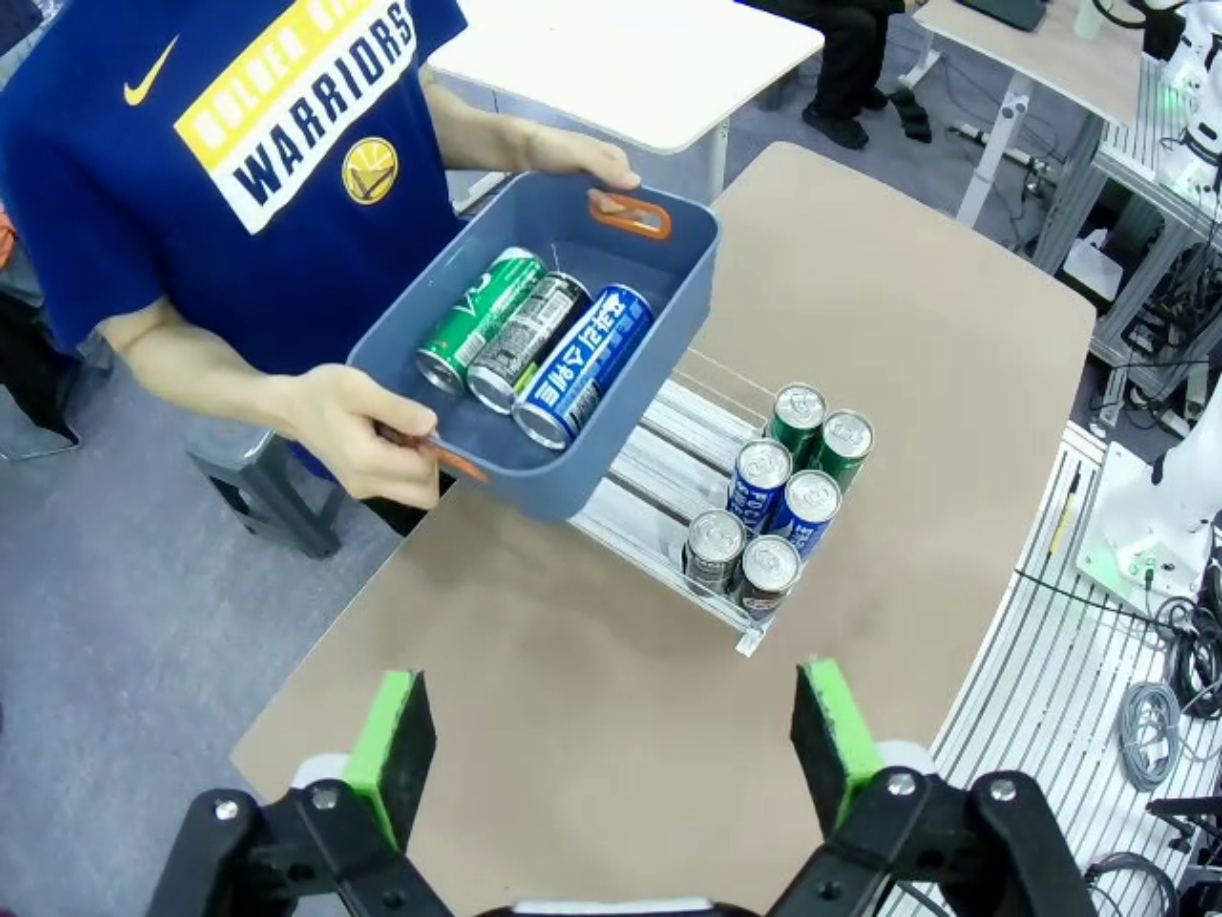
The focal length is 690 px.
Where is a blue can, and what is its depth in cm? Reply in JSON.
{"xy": [808, 507], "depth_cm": 59.3}
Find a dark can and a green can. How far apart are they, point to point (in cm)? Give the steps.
Dark can: at (558, 300), depth ≈ 56.1 cm
Green can: at (485, 306), depth ≈ 56.3 cm
Offset in the image plane ≈ 6.2 cm
Depth offset = 56.3 - 56.1 = 0.2 cm
Distance = √(offset in the image plane² + depth offset²) = √(6.2² + 0.2²) = 6.2 cm
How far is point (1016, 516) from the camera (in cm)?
72.8
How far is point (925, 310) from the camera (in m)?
0.863
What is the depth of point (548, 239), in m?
0.657
